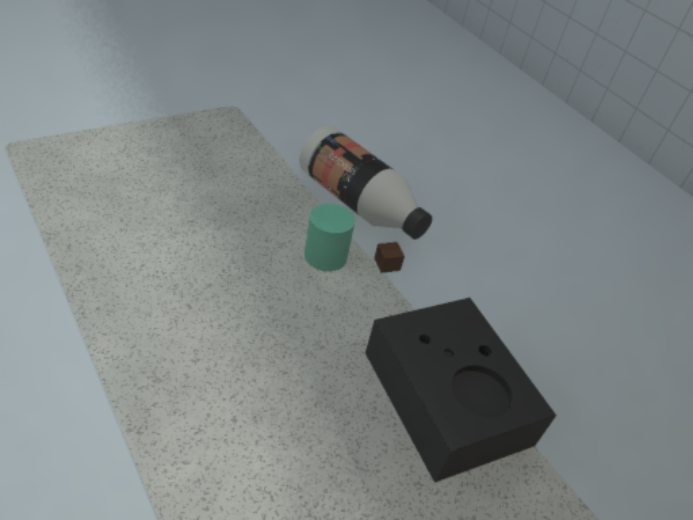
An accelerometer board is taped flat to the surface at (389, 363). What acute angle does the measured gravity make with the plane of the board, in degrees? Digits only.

0

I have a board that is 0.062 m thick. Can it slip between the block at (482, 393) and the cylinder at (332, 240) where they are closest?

yes

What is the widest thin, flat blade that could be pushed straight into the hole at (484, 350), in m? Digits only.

0.011

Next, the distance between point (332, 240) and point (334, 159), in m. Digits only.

0.115

